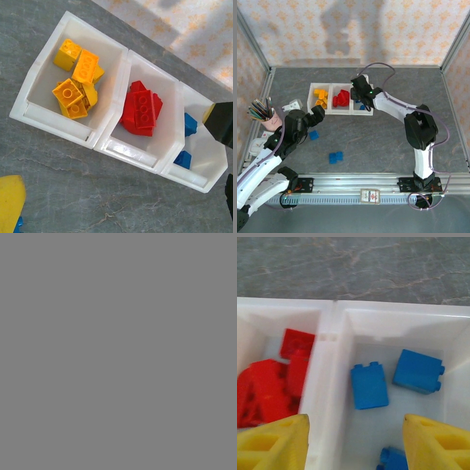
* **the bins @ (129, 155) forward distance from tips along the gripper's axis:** 7.2in
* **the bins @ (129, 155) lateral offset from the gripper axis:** right by 0.3in
